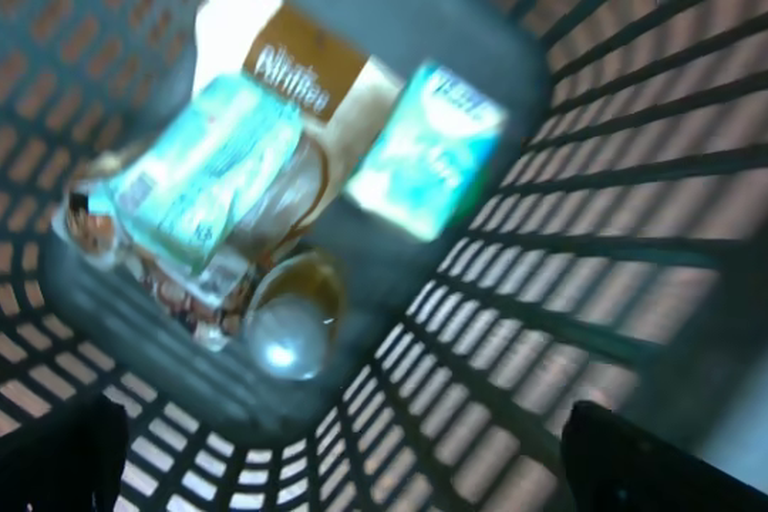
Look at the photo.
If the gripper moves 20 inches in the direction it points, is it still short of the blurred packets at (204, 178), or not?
no
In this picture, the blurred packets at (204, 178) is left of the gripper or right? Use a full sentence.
To line up with the blurred packets at (204, 178), the gripper must shift left.
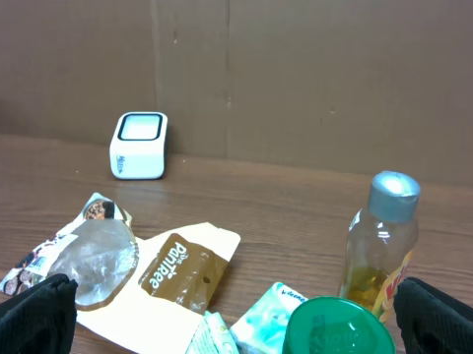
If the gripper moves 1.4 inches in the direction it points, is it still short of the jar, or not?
yes
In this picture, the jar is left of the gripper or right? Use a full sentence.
To line up with the jar, the gripper must shift right.
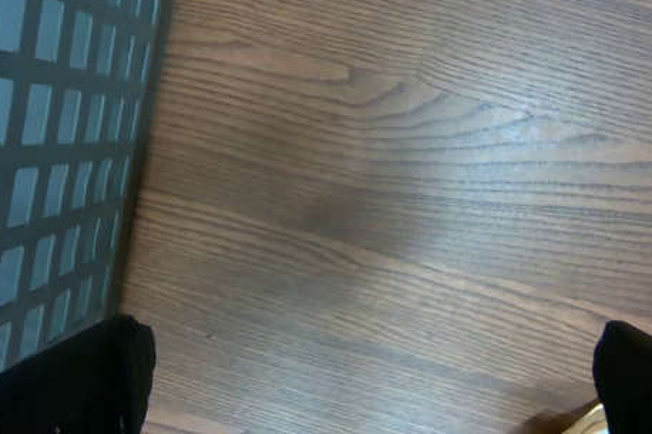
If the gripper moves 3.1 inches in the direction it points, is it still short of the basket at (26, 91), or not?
yes
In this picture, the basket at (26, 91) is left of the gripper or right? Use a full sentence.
To line up with the basket at (26, 91), the gripper must shift left.
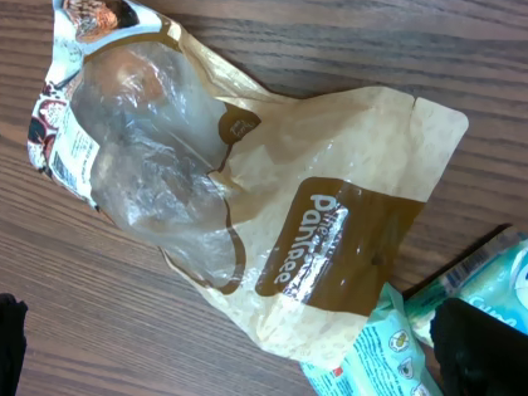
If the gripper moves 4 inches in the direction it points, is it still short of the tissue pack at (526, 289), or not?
no
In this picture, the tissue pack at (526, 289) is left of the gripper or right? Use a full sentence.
To line up with the tissue pack at (526, 289), the gripper must shift right.
